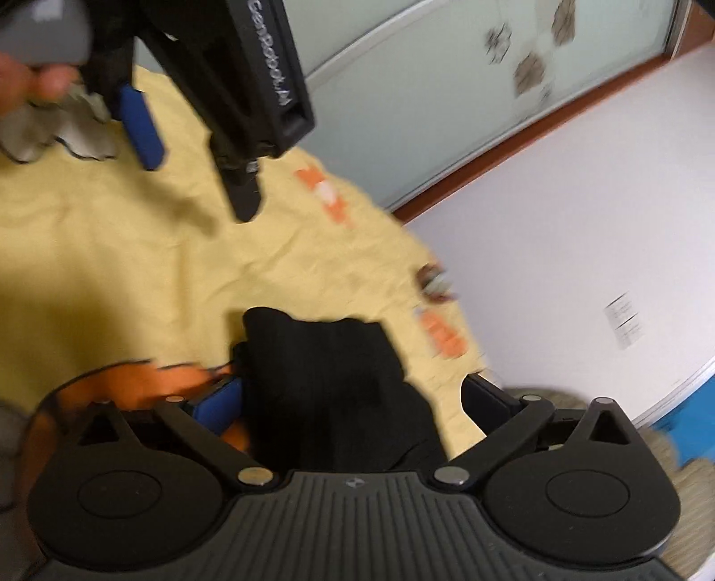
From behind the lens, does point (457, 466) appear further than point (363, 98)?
No

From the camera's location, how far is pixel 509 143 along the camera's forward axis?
995 millimetres

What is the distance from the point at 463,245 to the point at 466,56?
594mm

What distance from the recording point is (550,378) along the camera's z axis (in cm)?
98.3

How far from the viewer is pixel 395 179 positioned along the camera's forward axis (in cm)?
105.0

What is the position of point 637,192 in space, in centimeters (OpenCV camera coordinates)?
(98.5, -39.1, 83.0)

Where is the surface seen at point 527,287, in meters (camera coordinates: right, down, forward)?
(0.544, -0.053, 0.989)

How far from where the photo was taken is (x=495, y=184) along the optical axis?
989 mm

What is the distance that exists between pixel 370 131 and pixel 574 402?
1.086 m

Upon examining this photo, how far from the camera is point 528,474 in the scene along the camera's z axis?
5.5 cm

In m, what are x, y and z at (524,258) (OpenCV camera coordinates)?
(0.533, -0.146, 0.981)

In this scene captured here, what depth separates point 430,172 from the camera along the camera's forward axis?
1083mm

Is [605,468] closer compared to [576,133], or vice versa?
[605,468]

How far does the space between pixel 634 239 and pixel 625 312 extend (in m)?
0.258

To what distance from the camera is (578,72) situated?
782mm

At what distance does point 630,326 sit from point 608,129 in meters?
0.730

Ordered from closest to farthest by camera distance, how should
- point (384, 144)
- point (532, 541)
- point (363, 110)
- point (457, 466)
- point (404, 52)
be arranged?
point (532, 541) < point (457, 466) < point (404, 52) < point (363, 110) < point (384, 144)

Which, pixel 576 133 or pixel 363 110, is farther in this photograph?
pixel 576 133

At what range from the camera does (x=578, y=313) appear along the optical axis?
94.8cm

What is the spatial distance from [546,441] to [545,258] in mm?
1058

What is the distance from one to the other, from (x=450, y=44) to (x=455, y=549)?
87.2 cm

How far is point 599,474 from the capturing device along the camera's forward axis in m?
0.049

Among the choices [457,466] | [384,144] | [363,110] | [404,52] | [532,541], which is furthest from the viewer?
[384,144]
